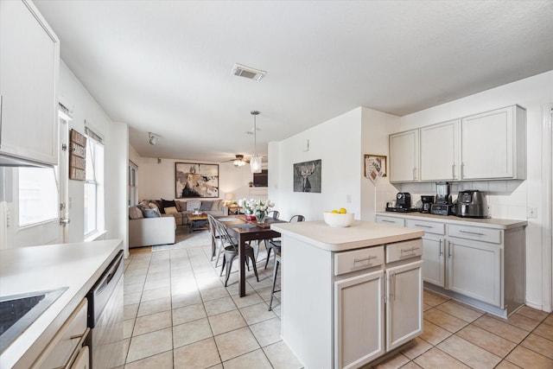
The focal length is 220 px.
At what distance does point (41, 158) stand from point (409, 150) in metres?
3.66

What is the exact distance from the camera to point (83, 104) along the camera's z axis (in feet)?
8.38

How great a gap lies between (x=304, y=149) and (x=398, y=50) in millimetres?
2682

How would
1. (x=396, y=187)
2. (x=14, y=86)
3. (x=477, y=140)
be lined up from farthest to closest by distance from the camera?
(x=396, y=187) > (x=477, y=140) > (x=14, y=86)

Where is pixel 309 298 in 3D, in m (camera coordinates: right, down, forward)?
(0.22, 0.76, 1.49)

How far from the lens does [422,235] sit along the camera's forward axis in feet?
5.39

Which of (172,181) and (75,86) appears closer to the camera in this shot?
(75,86)

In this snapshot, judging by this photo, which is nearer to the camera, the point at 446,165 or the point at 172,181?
the point at 446,165

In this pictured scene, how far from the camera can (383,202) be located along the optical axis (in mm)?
3332

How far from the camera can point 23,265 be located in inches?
40.8

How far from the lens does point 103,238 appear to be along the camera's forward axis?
3.27 meters

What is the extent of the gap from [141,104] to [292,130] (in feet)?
8.56

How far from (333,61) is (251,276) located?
2783mm

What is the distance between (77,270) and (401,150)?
11.8 feet

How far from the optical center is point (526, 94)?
234cm

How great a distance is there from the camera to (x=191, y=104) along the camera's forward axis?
3045 millimetres

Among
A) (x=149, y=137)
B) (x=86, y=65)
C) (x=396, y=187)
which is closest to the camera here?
(x=86, y=65)

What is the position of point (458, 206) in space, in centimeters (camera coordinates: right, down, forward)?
(213, 26, 262)

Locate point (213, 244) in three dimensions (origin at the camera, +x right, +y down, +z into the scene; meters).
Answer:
(-1.09, 1.05, 3.89)

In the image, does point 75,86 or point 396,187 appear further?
point 396,187

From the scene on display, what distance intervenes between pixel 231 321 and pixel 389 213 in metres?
2.40

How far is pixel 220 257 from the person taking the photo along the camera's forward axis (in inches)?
154

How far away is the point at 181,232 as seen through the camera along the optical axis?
253 inches
